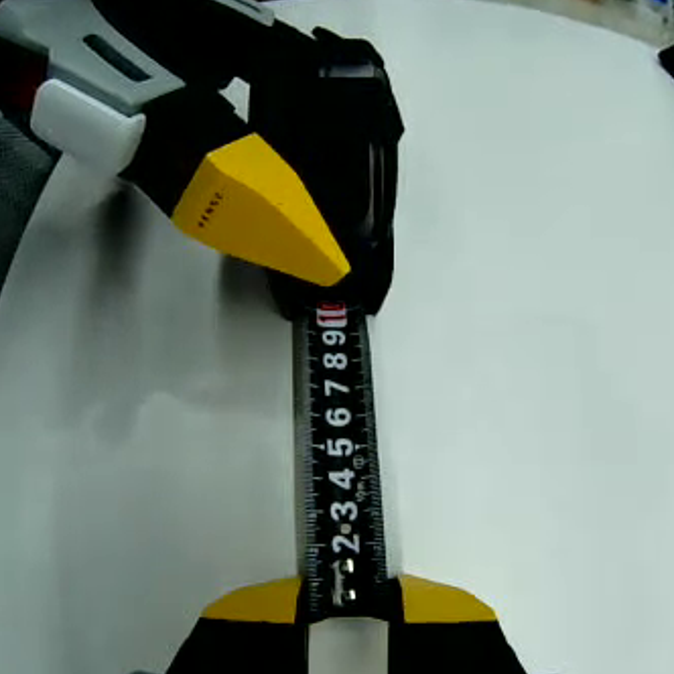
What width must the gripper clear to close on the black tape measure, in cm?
2.1cm

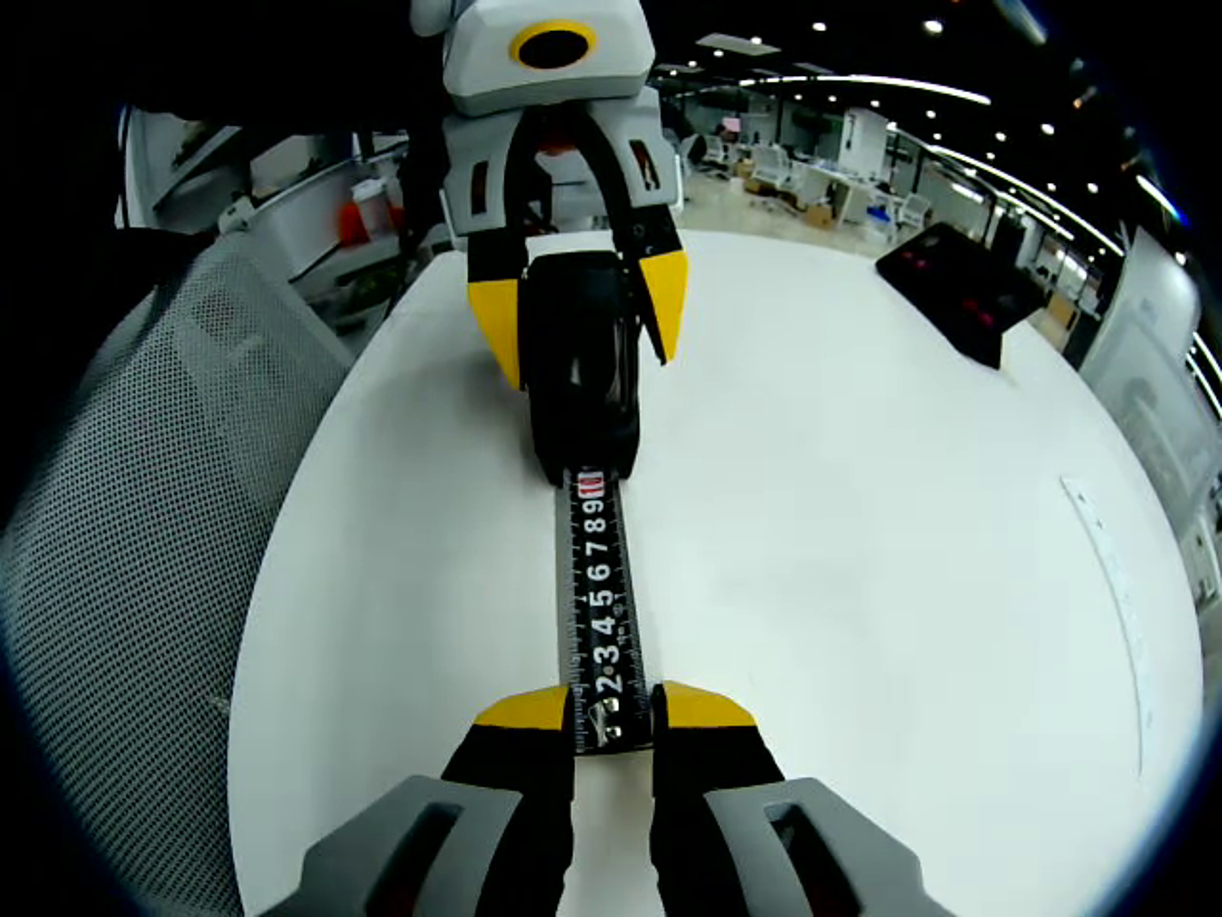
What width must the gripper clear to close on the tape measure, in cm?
2.5cm

